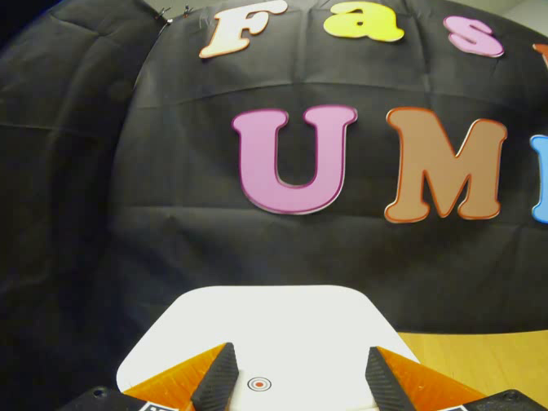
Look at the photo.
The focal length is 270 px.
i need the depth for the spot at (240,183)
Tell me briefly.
Approximately 678 millimeters.

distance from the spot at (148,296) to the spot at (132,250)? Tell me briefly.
180 millimeters or so.

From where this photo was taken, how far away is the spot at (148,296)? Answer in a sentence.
It's 743 millimeters away.

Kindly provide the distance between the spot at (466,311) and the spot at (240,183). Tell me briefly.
About 762 millimeters apart.

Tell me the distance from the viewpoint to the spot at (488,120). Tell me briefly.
Looks like 453 millimeters.

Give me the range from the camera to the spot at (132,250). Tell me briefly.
Maybe 735 millimeters.

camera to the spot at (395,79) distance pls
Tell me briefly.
Looks like 531 millimeters.

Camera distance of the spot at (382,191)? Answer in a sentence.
The spot at (382,191) sits about 569 millimeters away.

